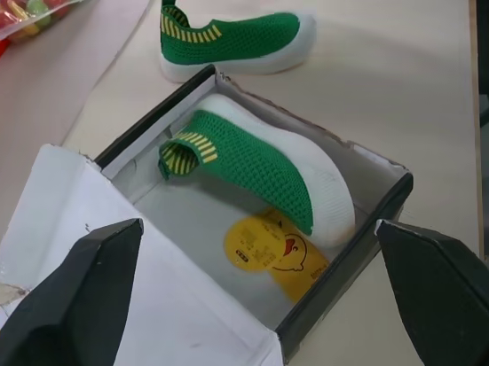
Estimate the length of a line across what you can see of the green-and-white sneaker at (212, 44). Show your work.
True span ≈ 14.6 cm
Endpoints: (160, 39), (307, 55)
Apparent span = √((307 - 160)² + (55 - 39)²) = 148 px
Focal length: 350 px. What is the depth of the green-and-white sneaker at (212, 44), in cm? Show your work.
Distance = focal length · true span / apparent span = 350 · 14.6 / 148 = 34.5 cm
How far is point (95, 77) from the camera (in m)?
0.381
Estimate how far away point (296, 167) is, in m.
0.230
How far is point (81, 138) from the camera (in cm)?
34.1
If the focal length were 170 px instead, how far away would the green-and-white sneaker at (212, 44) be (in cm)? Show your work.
Distance = focal length · true span / apparent span = 170 · 14.6 / 148 = 16.8 cm
